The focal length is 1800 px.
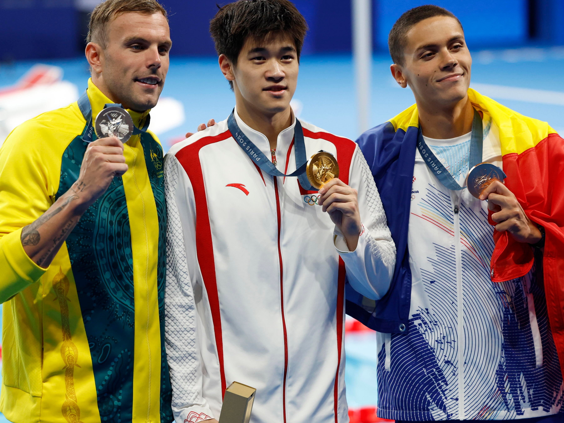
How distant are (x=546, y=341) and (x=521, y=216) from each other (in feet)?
1.59

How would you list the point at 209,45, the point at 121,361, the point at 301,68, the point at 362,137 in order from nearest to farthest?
the point at 121,361 < the point at 362,137 < the point at 301,68 < the point at 209,45

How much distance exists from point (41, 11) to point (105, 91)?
43.8 m

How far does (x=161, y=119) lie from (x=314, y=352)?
14019mm

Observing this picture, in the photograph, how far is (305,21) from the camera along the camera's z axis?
4.78m

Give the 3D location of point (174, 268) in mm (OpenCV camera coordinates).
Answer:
(-272, 145, 4586)

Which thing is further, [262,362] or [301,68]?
[301,68]

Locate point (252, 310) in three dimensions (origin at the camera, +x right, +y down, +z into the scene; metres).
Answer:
(-0.08, 0.25, 4.58)

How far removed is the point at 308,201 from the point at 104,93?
24.3 inches

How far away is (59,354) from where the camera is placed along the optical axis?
14.7ft

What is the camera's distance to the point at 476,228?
16.5 ft

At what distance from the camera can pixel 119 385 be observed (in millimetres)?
4548

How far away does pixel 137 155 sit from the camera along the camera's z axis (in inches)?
187

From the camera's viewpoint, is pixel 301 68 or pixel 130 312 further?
pixel 301 68

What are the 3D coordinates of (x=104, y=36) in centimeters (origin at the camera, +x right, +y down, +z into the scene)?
(-46, -45, 468)

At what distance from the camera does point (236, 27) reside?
4611mm

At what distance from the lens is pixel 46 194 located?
4448 millimetres

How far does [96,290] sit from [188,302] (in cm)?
23

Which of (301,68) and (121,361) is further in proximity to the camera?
(301,68)

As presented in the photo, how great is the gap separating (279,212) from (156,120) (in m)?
13.9

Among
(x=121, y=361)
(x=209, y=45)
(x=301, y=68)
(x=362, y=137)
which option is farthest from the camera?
(x=209, y=45)

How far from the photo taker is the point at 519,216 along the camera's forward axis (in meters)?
4.70

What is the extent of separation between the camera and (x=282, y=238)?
466cm
